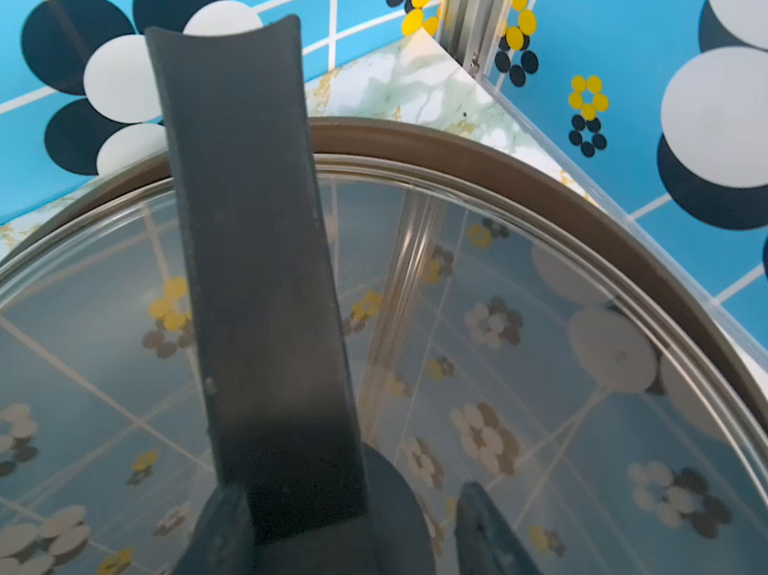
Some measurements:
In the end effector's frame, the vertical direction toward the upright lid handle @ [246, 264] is up.
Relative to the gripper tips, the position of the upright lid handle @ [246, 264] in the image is higher.
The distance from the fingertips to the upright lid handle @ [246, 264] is 5 cm.
